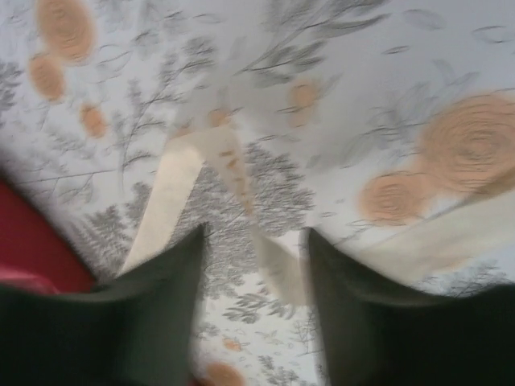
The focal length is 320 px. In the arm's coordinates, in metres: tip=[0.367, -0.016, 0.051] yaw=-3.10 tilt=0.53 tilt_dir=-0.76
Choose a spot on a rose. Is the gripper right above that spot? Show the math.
Rose: pixel (467, 144)
Going straight down, the gripper lands at: (281, 195)
Gap right in the image ≈ 0.082 m
Gap up in the image ≈ 0.042 m
Image right, in the arm's axes = (cos(yaw), sin(yaw)) = (cos(-3.10), sin(-3.10)) = (-0.999, -0.042)
Image up, in the arm's axes = (-sin(yaw), cos(yaw)) = (0.042, -0.999)
Move = gap right · image right + gap up · image up = 0.082 · (-0.999, -0.042) + 0.042 · (0.042, -0.999) = (-0.080, -0.045) m
New position = tip + move = (0.367, -0.016) + (-0.080, -0.045) = (0.287, -0.061) m
Distance to move = √((-0.080)² + (-0.045)²) = 0.092 m
Lined up (within 0.02 m)? 0.092 ≥ 0.02, so no
